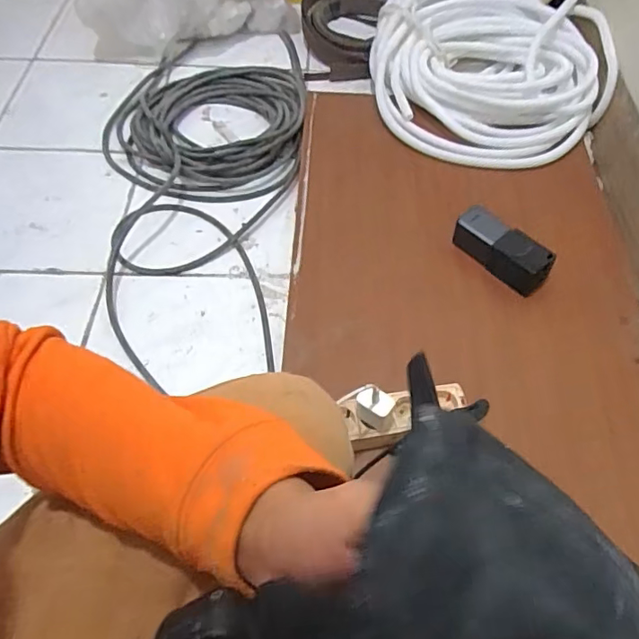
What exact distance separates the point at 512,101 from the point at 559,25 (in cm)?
25.2

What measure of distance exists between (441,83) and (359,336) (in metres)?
0.603

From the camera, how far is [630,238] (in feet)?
2.822

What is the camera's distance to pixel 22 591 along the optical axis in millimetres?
362

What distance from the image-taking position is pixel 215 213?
1033mm

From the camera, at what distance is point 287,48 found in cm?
139.2

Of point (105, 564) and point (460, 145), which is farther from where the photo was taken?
point (460, 145)

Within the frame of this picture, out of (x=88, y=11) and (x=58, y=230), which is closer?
(x=58, y=230)

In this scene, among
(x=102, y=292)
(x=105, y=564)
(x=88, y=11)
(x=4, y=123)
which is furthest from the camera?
(x=88, y=11)

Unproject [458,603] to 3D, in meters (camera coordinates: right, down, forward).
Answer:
(0.040, 0.081, 0.149)

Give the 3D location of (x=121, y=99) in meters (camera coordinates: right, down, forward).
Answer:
(-0.422, -0.475, 1.236)

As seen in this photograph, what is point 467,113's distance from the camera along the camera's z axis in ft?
3.460

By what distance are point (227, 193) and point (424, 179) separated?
369 millimetres

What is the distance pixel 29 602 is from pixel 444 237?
771 millimetres

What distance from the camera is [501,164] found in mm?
1004

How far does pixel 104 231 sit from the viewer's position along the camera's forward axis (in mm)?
1016

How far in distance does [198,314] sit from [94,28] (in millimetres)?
853

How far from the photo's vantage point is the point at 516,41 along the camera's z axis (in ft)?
3.920

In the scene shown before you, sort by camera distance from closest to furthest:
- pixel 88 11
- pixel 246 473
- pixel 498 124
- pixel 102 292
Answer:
pixel 246 473 < pixel 102 292 < pixel 498 124 < pixel 88 11

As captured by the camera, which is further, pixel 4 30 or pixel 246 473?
pixel 4 30

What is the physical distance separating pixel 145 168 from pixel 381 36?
57.7 centimetres

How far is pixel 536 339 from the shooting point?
31.86 inches

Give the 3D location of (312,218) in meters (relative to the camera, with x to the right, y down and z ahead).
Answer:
(-0.009, -0.184, 1.004)
